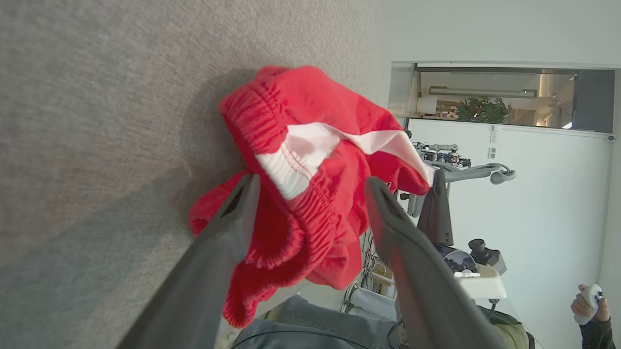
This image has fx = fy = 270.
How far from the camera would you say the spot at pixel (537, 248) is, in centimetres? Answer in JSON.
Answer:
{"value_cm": 297.1}
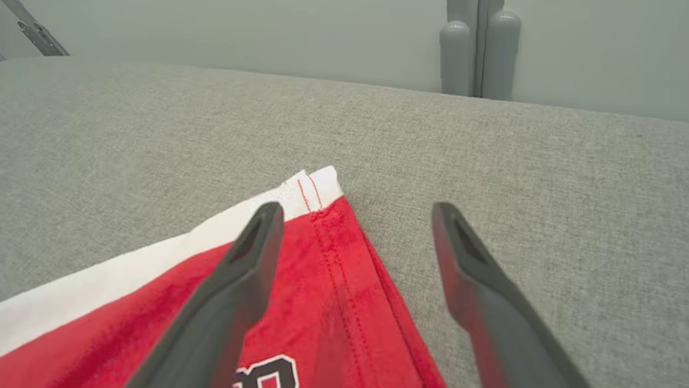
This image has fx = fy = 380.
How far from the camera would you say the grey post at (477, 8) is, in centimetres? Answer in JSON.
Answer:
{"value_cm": 44.5}
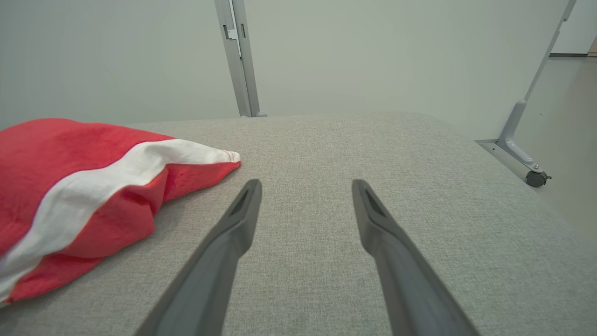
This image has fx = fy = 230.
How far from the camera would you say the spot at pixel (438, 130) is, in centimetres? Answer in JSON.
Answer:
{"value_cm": 35.7}
